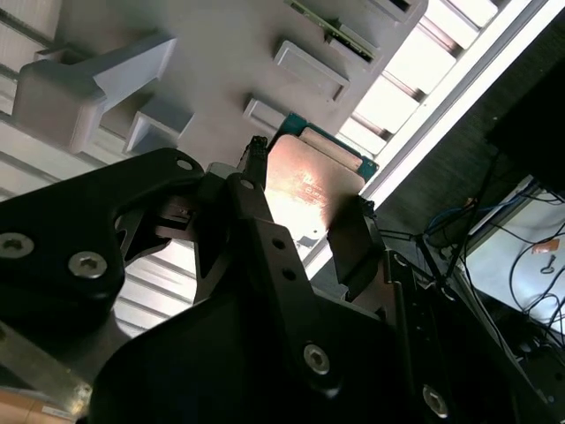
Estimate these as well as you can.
closest between the tray at (221, 52) and point (257, 246) - Point (257, 246)
far object point (327, 103) vs the cpu at (310, 190) - Point (327, 103)
depth of point (474, 268) - 52 inches
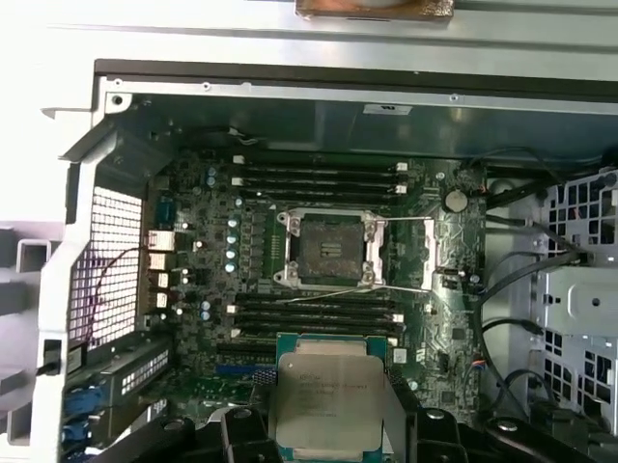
closest between the cpu at (329, 401) and the black-framed socket at (329, 253) - The cpu
far object point (18, 405) vs point (51, 92) - Point (18, 405)
depth of point (304, 179) - 14 inches
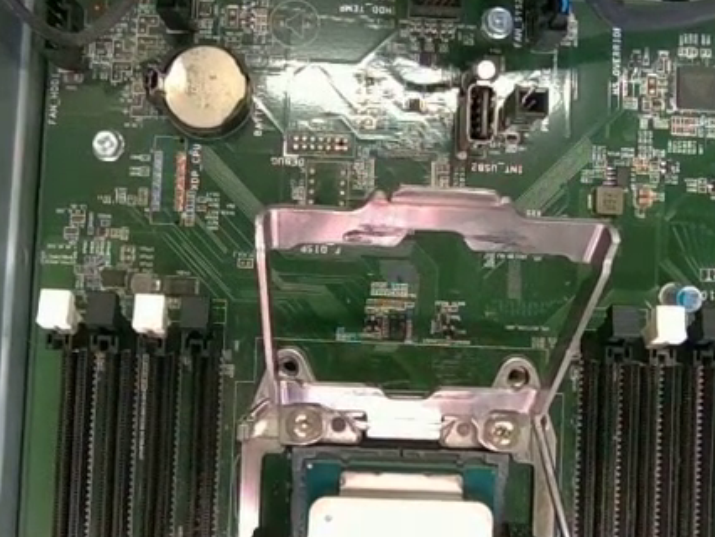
depth of the motherboard socket at (405, 458) - 6 inches
